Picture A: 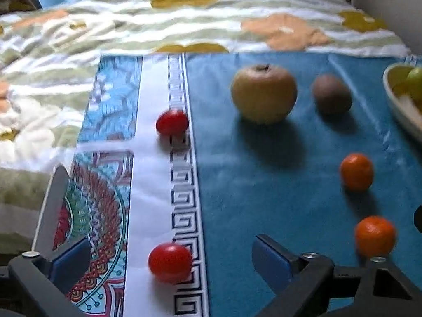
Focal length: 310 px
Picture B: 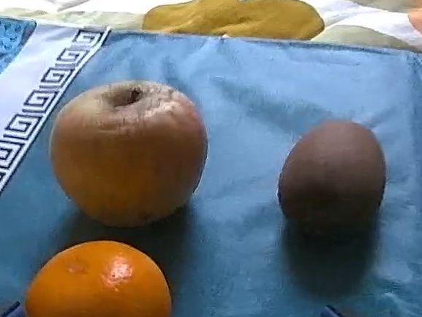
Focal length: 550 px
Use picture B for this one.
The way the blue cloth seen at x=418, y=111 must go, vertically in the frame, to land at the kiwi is down.
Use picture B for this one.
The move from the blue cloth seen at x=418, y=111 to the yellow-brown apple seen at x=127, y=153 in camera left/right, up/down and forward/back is 0.16 metres left, 0.03 metres down and 0.06 metres back.
